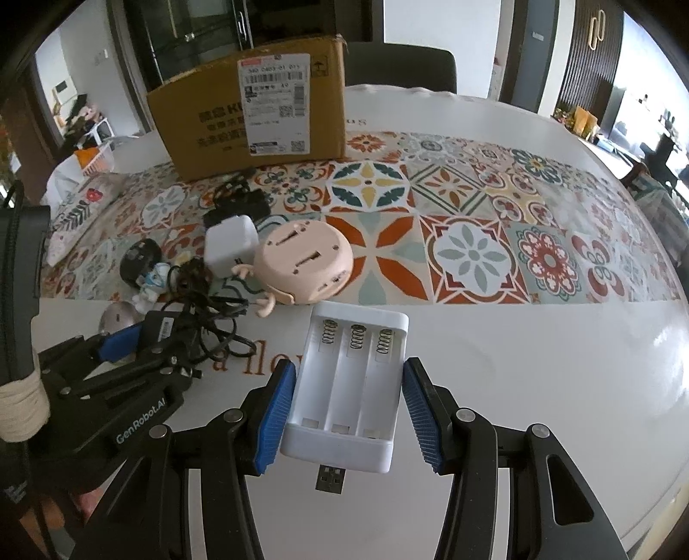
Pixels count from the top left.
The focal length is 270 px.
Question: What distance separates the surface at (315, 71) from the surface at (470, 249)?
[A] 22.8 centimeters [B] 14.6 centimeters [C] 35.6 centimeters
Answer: [A]

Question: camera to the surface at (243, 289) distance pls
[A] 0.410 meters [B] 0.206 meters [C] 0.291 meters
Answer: [B]

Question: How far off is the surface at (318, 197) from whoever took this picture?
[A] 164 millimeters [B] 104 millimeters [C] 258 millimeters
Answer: [C]

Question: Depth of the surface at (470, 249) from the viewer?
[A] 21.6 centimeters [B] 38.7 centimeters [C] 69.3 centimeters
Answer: [A]

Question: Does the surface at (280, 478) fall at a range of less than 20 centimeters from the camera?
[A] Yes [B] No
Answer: [A]

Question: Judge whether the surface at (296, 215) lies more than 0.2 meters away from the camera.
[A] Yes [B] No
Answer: [A]

